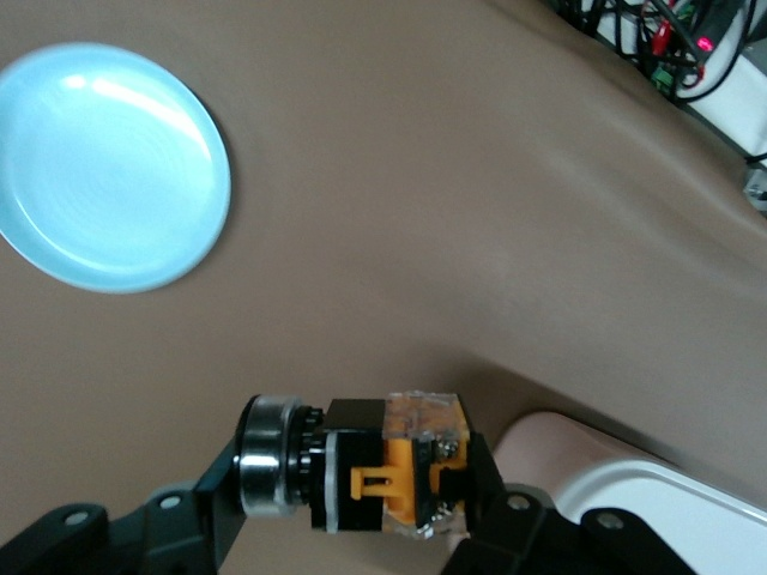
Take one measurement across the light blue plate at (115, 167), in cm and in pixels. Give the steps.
Physical span ≈ 18.8 cm
Opposite edges: (115, 48), (115, 291)
Span in pixels = 291 - 48 = 243 px
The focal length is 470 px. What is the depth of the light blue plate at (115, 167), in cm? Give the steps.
Distance from the camera = focal length · physical span / span in pixels = 470 · 18.8 / 243 = 36.4 cm
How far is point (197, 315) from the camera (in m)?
0.41
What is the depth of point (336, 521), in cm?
12.5
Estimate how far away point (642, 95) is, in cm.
43.5
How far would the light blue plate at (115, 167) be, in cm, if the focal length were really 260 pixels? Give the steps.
Distance from the camera = focal length · physical span / span in pixels = 260 · 18.8 / 243 = 20.1 cm
